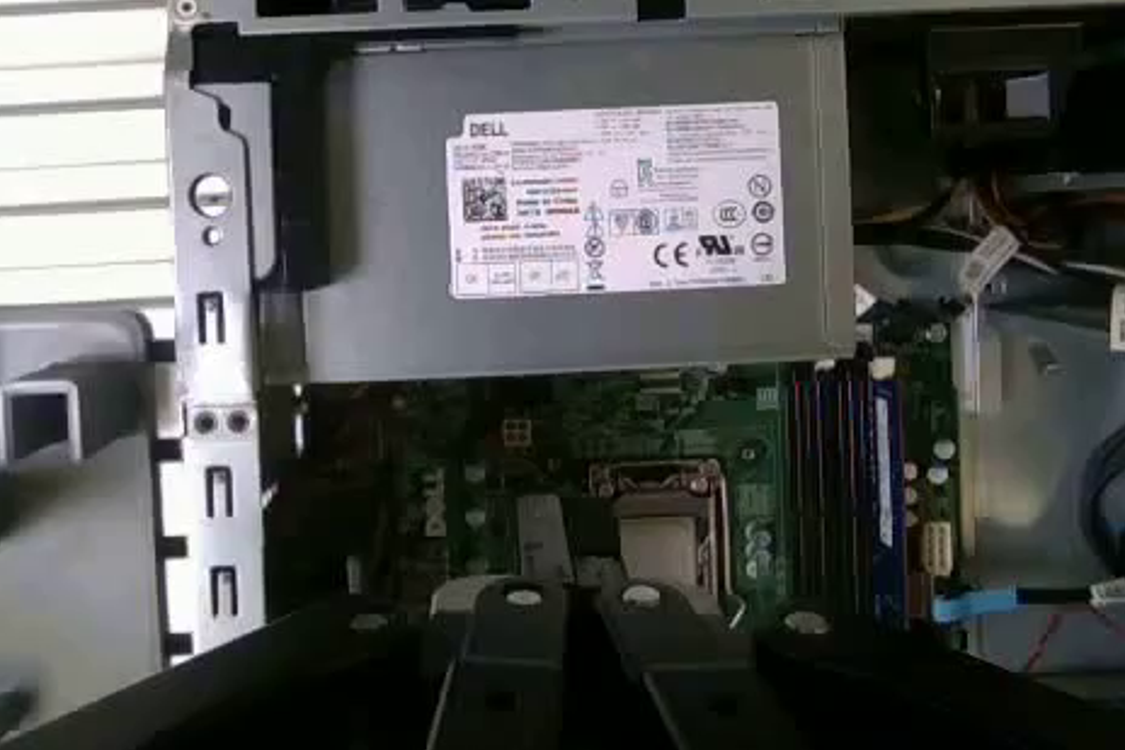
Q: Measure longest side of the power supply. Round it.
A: Approximately 12 centimeters.
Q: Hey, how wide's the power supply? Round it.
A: I'd say 8 centimeters.
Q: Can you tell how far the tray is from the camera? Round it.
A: It's 38 centimeters away.
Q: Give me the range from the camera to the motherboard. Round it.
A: Roughly 37 centimeters.
